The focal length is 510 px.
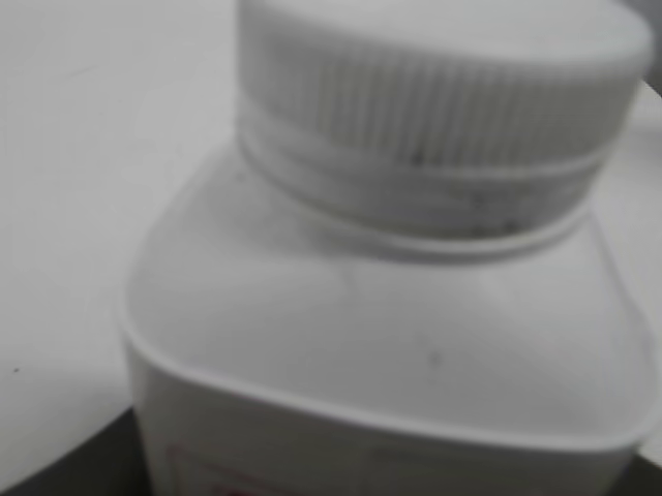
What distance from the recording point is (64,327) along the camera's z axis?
201 millimetres

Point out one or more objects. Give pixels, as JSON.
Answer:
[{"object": "cap", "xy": [434, 72]}]
